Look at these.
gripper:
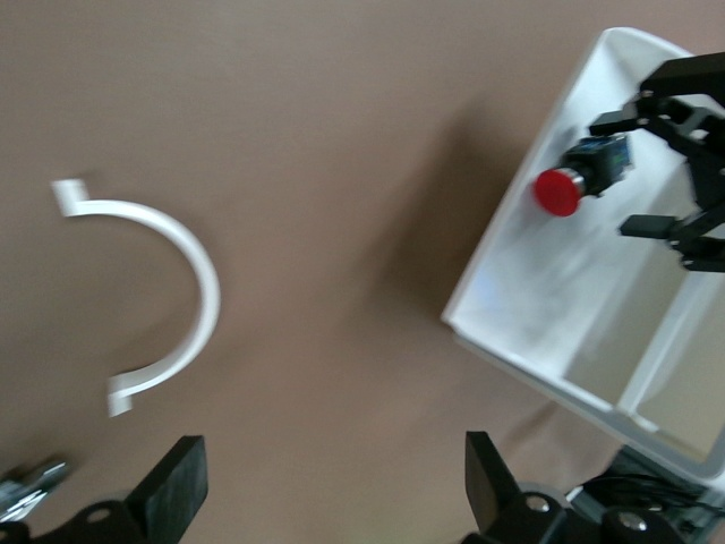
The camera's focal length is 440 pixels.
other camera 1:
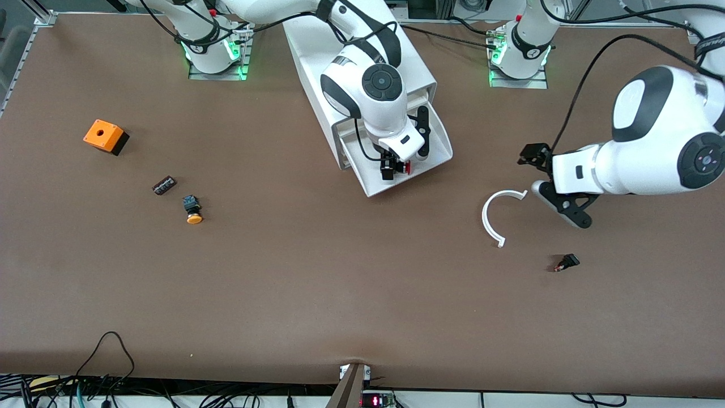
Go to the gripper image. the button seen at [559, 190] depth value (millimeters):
362
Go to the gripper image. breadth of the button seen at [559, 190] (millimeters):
42
